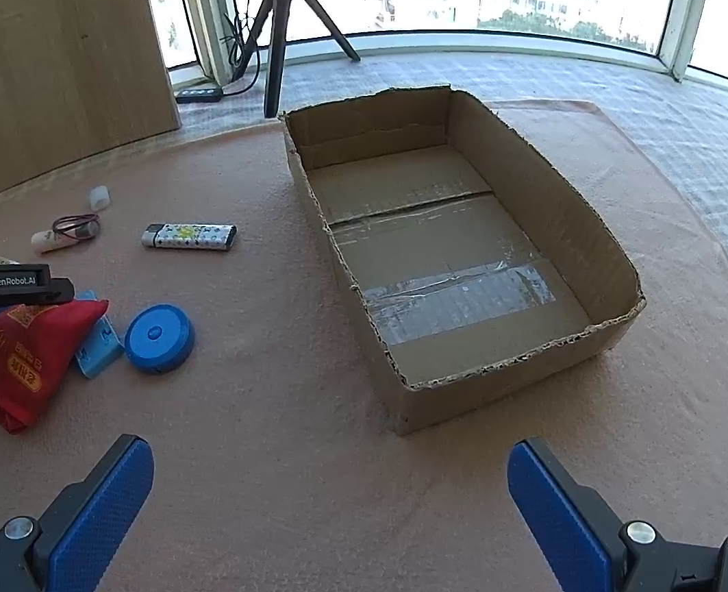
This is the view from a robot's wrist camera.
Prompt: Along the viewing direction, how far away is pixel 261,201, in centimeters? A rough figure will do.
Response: approx. 36 centimeters

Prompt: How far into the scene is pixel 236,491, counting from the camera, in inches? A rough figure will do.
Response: approx. 8 inches

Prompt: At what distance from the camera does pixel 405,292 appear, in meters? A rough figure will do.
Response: approx. 0.29 meters

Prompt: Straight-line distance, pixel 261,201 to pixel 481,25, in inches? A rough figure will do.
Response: approx. 21 inches

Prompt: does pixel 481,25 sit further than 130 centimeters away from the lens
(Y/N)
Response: N

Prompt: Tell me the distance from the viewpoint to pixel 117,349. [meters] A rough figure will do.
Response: approx. 0.26 meters

